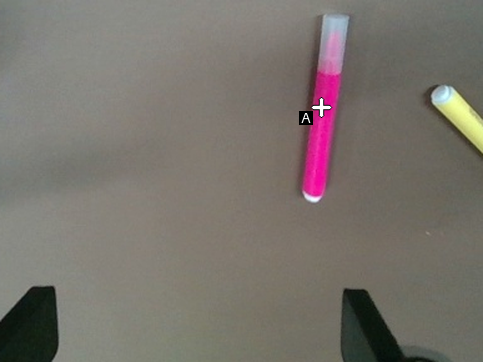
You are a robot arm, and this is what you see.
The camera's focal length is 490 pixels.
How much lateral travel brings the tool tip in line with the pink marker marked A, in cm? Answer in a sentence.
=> The side-to-side move that centers the gripper on the pink marker marked A is 7.1 cm right.
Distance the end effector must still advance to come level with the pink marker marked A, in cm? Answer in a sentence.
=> Measured along the approach axis, the fingertips are short of the pink marker marked A by 16.1 cm.
